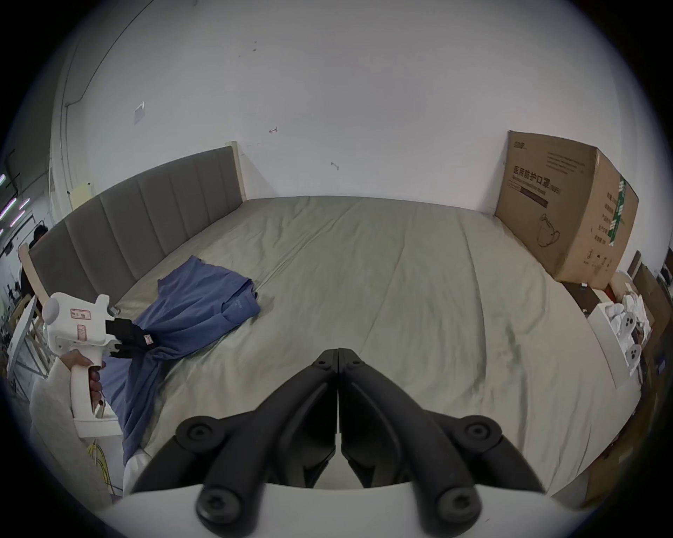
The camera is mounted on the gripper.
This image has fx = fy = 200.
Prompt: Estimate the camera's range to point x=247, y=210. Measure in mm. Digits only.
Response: 932

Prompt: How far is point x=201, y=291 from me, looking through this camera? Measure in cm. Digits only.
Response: 43.6

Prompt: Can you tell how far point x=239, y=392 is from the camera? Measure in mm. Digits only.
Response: 246

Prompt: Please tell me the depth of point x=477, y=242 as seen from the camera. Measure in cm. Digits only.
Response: 59.6

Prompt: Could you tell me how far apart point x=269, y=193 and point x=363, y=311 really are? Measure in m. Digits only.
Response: 1.004

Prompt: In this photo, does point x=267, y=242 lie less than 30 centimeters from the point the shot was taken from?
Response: No

